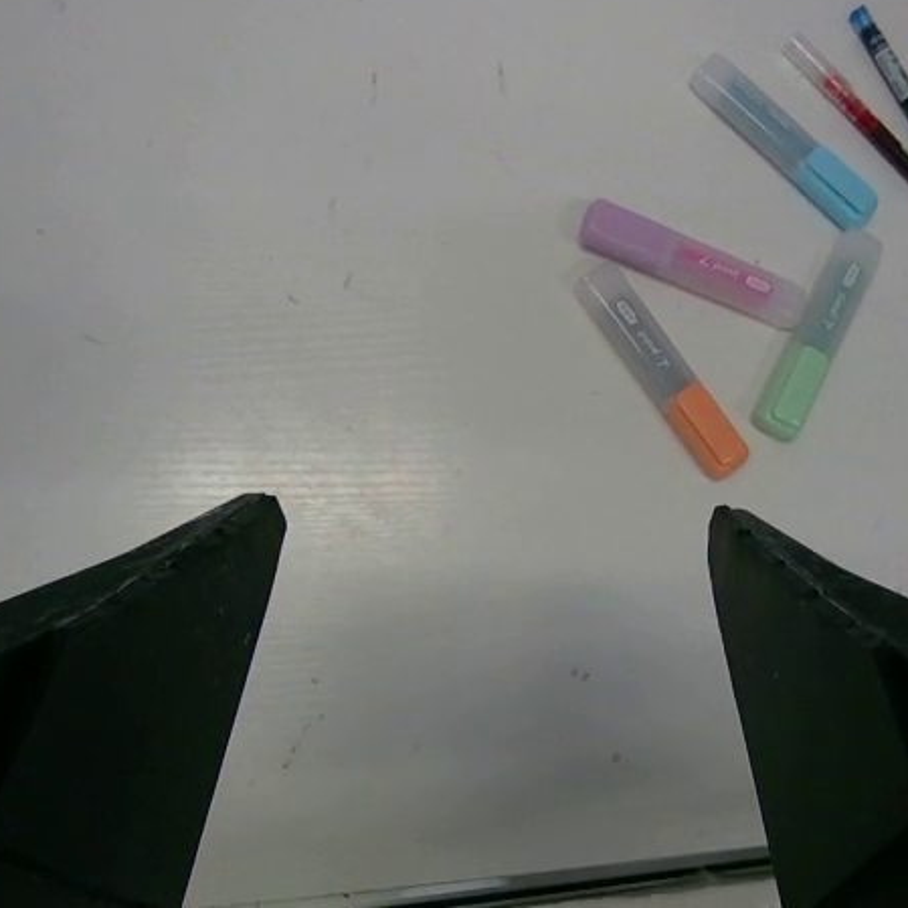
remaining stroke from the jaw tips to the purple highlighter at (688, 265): 0.222 metres
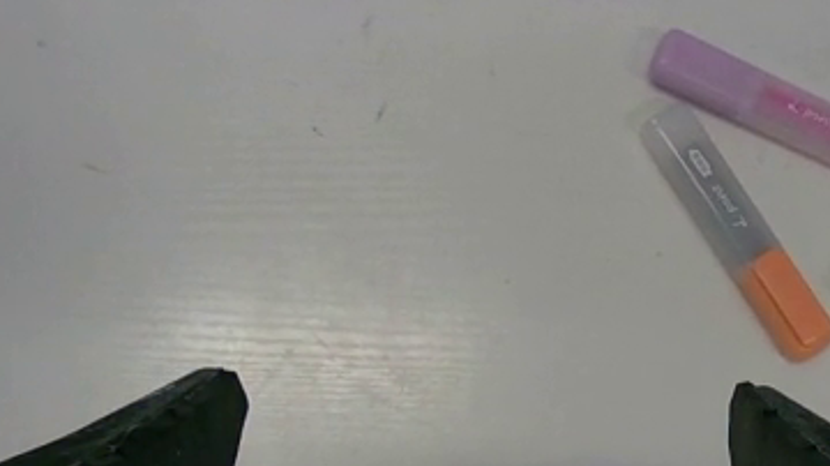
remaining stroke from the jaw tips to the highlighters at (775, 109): 0.215 metres
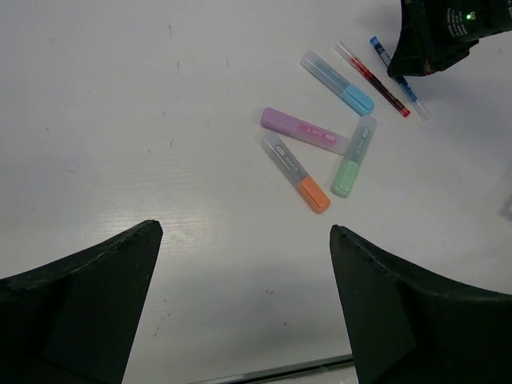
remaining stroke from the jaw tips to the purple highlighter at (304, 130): 0.231 metres
